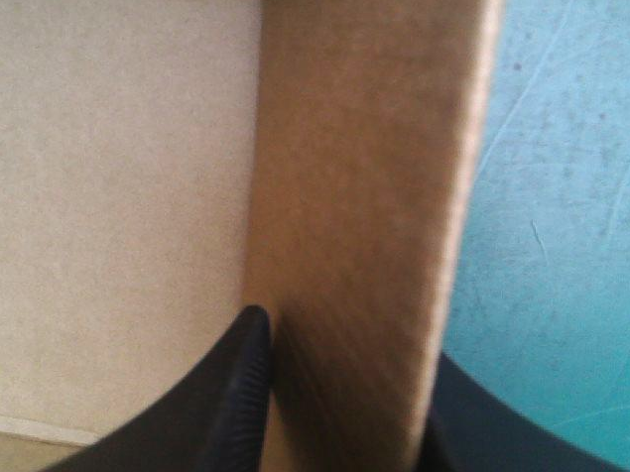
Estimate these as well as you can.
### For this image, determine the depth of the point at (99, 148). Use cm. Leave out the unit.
16.4

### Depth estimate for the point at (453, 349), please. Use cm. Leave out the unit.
17.9

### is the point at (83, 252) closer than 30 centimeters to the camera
yep

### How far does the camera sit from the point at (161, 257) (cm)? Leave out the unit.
17.1

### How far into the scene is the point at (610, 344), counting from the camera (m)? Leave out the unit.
0.176

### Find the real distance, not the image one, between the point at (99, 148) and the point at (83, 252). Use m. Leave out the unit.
0.037

